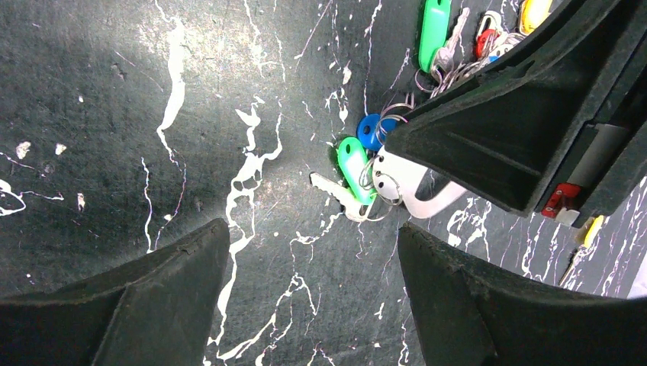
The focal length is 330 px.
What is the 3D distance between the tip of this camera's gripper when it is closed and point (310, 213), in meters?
0.055

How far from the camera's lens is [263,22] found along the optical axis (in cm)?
15.9

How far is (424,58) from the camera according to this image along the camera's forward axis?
20.7 centimetres

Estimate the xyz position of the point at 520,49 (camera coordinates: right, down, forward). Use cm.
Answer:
(9.1, -6.1, 14.5)

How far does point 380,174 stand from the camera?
21.0 cm

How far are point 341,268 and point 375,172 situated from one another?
2.88 inches

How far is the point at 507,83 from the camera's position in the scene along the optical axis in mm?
130

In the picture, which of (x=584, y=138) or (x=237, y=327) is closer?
(x=584, y=138)

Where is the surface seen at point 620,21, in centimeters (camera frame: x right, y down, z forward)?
(9.7, -5.3, 10.5)

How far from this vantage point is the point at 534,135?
141mm

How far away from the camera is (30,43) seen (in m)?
0.122

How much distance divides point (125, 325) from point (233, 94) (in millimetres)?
120

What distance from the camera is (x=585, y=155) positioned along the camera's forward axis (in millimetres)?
127

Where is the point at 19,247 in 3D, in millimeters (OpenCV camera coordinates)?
(-127, 26, 139)

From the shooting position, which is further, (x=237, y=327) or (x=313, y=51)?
(x=237, y=327)

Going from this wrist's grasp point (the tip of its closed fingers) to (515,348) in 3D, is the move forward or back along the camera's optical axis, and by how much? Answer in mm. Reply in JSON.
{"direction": "back", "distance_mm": 88}

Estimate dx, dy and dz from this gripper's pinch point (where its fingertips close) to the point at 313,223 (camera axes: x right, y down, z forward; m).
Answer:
(0.000, 0.006, 0.059)

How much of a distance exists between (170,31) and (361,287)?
20.1 centimetres

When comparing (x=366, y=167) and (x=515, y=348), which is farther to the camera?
(x=366, y=167)

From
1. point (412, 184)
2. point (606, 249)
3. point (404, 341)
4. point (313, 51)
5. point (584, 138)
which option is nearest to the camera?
point (584, 138)

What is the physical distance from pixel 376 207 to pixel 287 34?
0.125 m

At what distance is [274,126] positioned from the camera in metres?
0.177

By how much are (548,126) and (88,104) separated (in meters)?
0.192

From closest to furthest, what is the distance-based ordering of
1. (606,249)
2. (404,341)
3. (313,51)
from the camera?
1. (313,51)
2. (404,341)
3. (606,249)

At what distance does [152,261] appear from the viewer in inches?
3.65

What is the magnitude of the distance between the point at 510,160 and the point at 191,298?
0.463ft

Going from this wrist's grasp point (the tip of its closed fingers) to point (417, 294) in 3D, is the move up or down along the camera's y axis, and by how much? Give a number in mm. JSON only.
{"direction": "down", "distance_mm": 22}
